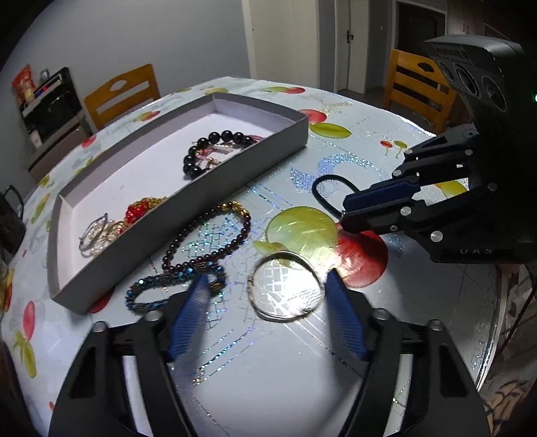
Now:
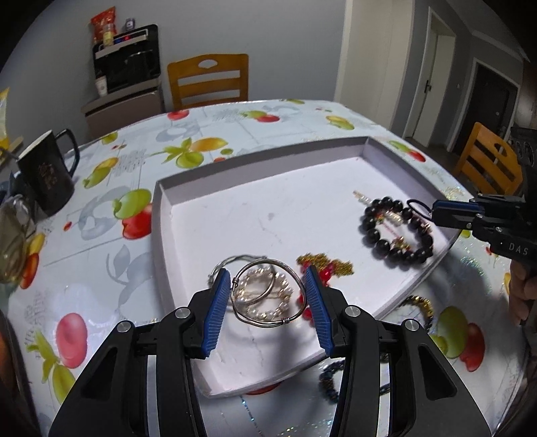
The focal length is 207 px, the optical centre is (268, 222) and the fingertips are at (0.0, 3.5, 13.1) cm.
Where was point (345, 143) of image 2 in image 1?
[193, 106]
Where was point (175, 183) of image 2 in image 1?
[69, 190]
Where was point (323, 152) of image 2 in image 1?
[173, 121]
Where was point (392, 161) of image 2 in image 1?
[239, 103]
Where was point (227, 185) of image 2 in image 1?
[103, 177]
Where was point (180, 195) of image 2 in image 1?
[76, 198]
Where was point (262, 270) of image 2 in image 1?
[100, 223]
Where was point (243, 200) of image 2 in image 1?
[121, 184]
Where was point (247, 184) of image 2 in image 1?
[119, 170]
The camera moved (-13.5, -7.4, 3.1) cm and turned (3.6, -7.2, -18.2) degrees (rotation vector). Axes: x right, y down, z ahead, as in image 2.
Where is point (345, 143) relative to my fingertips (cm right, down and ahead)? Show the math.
Same point in image 1: (193, 106)
Lens distortion: too large to triangulate
Estimated depth ≈ 25.8 cm
Right of the camera ≈ 10.6 cm
Down from the camera ≈ -11.0 cm
From the fingertips = (right, down, depth) − fingertips = (10.6, -11.0, 25.8) − (0.0, 3.5, 13.1) = (10.6, -14.5, 12.7) cm
If I closed now, would that point be between the fingertips? no
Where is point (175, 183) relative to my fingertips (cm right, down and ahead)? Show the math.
Same point in image 1: (69, 190)
Lens distortion: too large to triangulate
Estimated depth ≈ 19.0 cm
Right of the camera ≈ -9.4 cm
Down from the camera ≈ -4.0 cm
From the fingertips = (right, down, depth) − fingertips = (-9.4, -4.0, 19.0) − (0.0, 3.5, 13.1) = (-9.4, -7.5, 5.9) cm
If I closed now, would that point be between the fingertips? no
